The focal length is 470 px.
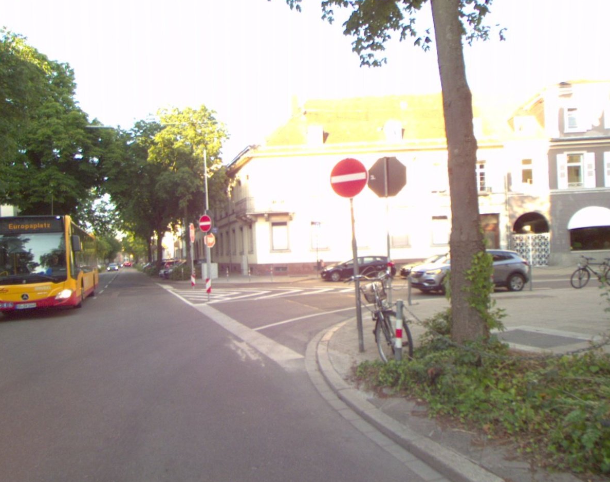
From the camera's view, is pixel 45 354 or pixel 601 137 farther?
pixel 601 137

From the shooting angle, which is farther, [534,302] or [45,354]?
[534,302]

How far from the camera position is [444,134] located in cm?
517

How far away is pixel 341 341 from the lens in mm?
8358

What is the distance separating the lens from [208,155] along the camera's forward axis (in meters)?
32.7

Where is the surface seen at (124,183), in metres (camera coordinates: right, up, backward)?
(-12.42, 3.90, -31.42)

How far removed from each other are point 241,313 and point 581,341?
842cm

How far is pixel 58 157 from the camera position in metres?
31.3

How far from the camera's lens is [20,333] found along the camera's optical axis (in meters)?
10.9

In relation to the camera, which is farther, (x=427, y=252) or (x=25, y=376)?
(x=427, y=252)

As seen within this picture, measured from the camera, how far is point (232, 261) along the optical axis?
39.9m

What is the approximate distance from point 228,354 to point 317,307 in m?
6.93

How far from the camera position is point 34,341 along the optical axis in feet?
31.4

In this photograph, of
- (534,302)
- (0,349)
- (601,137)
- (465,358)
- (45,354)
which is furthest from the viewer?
(601,137)

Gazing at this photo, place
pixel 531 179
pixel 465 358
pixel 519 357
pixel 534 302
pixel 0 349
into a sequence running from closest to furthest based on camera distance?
pixel 465 358 → pixel 519 357 → pixel 0 349 → pixel 534 302 → pixel 531 179

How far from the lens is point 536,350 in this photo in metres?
6.79

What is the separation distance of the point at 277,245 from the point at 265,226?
1.56m

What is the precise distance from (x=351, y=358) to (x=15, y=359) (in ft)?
19.3

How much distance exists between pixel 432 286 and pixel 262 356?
1079cm

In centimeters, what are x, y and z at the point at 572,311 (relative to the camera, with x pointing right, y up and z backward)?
(568, -152, -1033)

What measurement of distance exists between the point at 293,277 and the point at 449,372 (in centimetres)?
2593

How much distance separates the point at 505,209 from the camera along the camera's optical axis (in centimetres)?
3200

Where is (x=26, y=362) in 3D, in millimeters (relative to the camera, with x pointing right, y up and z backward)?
(-4656, -2019, -7433)
